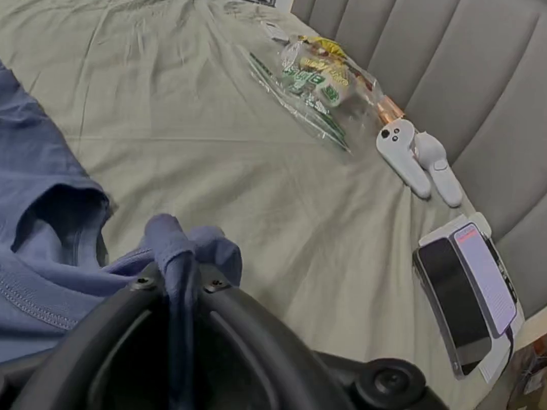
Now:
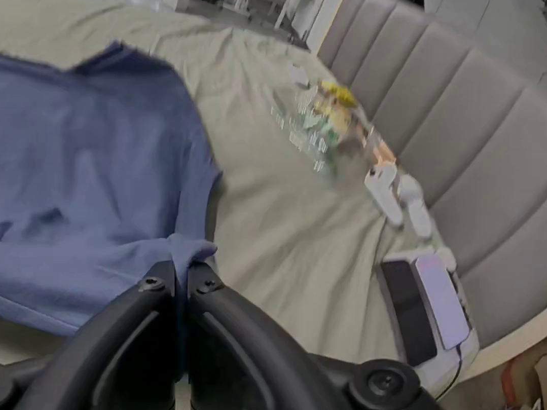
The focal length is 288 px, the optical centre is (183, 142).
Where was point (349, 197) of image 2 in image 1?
[366, 167]
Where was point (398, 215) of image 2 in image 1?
[424, 181]
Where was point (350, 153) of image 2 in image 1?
[354, 112]
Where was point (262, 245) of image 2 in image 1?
[269, 261]
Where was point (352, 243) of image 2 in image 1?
[382, 228]
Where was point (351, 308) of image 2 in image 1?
[396, 320]
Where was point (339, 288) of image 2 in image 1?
[378, 296]
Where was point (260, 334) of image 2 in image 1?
on the gripper
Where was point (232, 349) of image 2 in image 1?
on the gripper
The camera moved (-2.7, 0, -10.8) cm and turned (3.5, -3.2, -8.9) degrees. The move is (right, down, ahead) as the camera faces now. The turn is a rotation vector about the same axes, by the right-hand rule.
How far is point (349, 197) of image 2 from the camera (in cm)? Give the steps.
In image 1: (366, 167)
Lens distortion: too large to triangulate
Depth: about 42.5 cm
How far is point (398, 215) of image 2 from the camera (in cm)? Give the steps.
In image 1: (424, 181)
Lens distortion: too large to triangulate
Depth: about 39.4 cm
